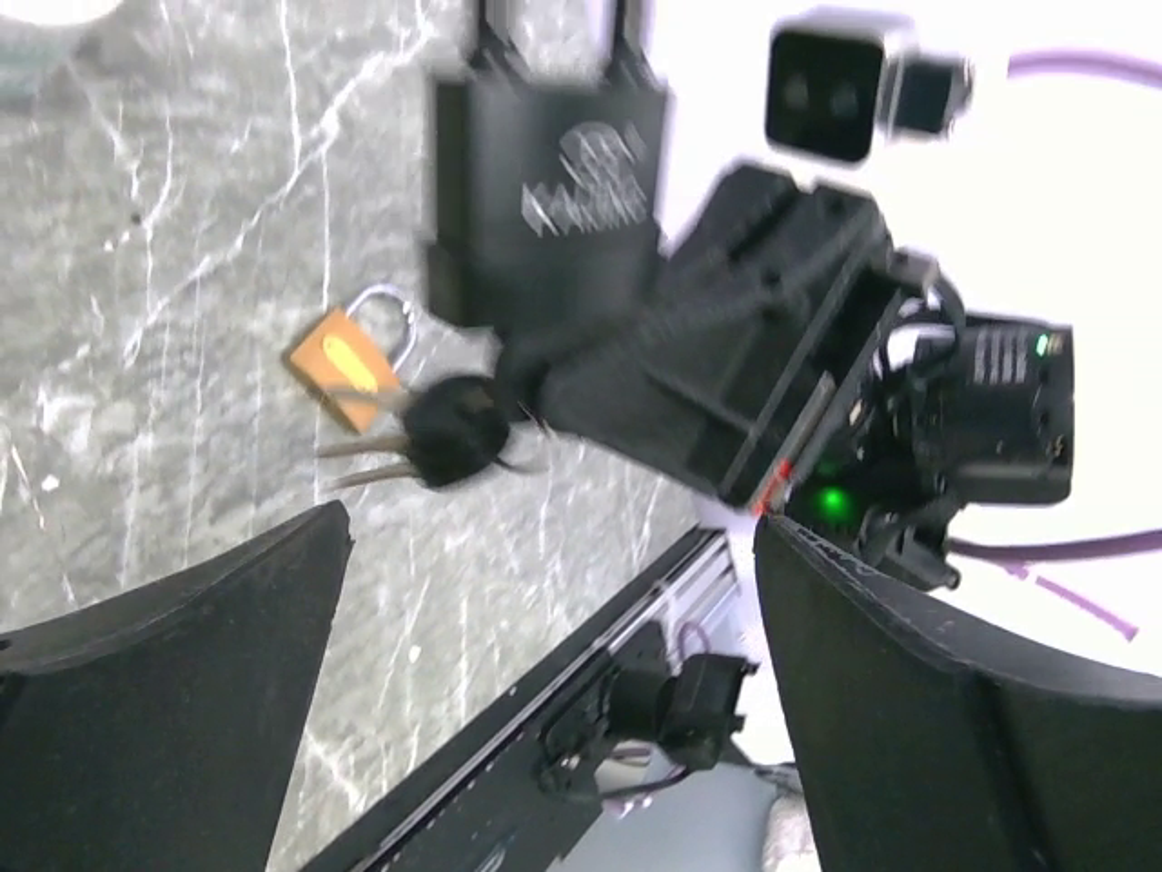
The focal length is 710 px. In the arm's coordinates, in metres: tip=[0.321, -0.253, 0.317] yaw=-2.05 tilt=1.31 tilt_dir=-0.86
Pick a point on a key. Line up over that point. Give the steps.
Key: at (454, 435)
Where the gripper would land: (41, 561)
Error right in the image ≈ 0.000 m
Error up in the image ≈ 0.024 m
Image right, in the arm's axes = (cos(yaw), sin(yaw)) = (cos(-2.05), sin(-2.05)) = (-0.461, -0.887)
Image up, in the arm's axes = (-sin(yaw), cos(yaw)) = (0.887, -0.461)
Move = error right × image right + error up × image up = 0.000 × (-0.461, -0.887) + 0.024 × (0.887, -0.461) = (0.021, -0.011) m
New position = tip + move = (0.321, -0.253) + (0.021, -0.011) = (0.342, -0.264) m
Distance to move = √(0.021² + (-0.011)²) = 0.024 m
Lined up before moving (within 0.02 m)? 0.024 ≥ 0.02, so no
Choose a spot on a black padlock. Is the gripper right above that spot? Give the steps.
Black padlock: at (547, 164)
Where the gripper would land: (41, 561)
Error right in the image ≈ -0.026 m (measured in the arm's xy plane; from this camera angle, the point appears right of the landing spot)
Error up in the image ≈ 0.064 m
Image right, in the arm's axes = (cos(yaw), sin(yaw)) = (cos(-2.05), sin(-2.05)) = (-0.461, -0.887)
Image up, in the arm's axes = (-sin(yaw), cos(yaw)) = (0.887, -0.461)
Move = error right × image right + error up × image up = -0.026 × (-0.461, -0.887) + 0.064 × (0.887, -0.461) = (0.069, -0.006) m
New position = tip + move = (0.321, -0.253) + (0.069, -0.006) = (0.390, -0.259) m
Distance to move = √(0.069² + (-0.006)²) = 0.069 m
Lined up (within 0.02 m)? 0.069 ≥ 0.02, so no
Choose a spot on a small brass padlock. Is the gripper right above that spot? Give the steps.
Small brass padlock: at (336, 358)
Where the gripper would land: (41, 561)
Error right in the image ≈ 0.128 m
Error up in the image ≈ 0.131 m
Image right, in the arm's axes = (cos(yaw), sin(yaw)) = (cos(-2.05), sin(-2.05)) = (-0.461, -0.887)
Image up, in the arm's axes = (-sin(yaw), cos(yaw)) = (0.887, -0.461)
Move = error right × image right + error up × image up = 0.128 × (-0.461, -0.887) + 0.131 × (0.887, -0.461) = (0.057, -0.174) m
New position = tip + move = (0.321, -0.253) + (0.057, -0.174) = (0.378, -0.427) m
Distance to move = √(0.057² + (-0.174)²) = 0.183 m
Lined up (within 0.02 m)? 0.183 ≥ 0.02, so no
